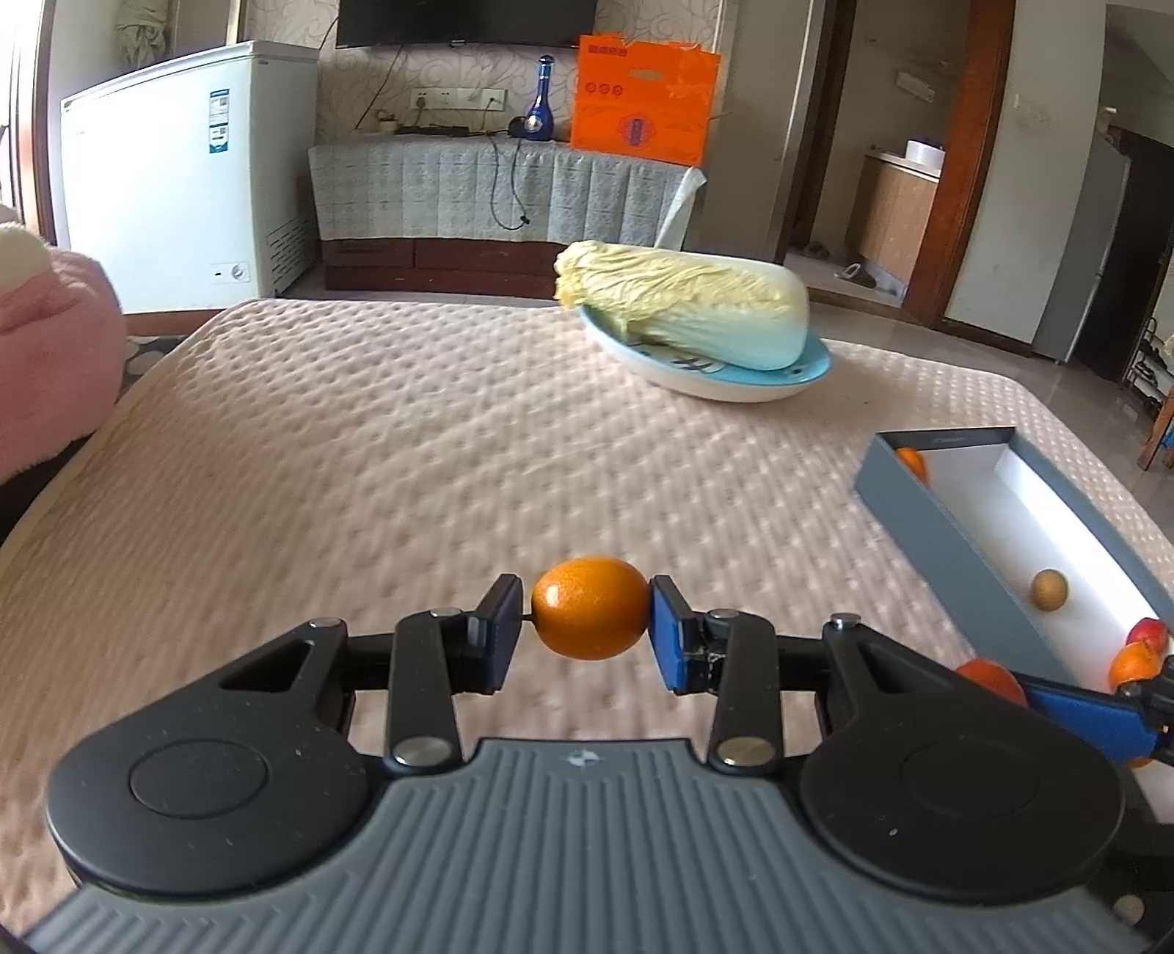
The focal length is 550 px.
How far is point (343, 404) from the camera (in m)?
0.32
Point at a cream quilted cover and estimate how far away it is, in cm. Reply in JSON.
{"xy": [360, 461], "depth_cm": 27.5}
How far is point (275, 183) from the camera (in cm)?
132.0
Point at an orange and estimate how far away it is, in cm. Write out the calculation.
Location: (588, 604)
Edge pixels: (590, 556), (590, 659)
Size in the image = 659 - 556 = 103 px
Actual size: about 2.7 cm
Depth = focal length * actual size / size in the image = 550 * 2.7 / 103 = 14.4 cm
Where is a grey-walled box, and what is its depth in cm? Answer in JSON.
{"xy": [984, 528], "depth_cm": 28.8}
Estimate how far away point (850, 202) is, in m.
2.96
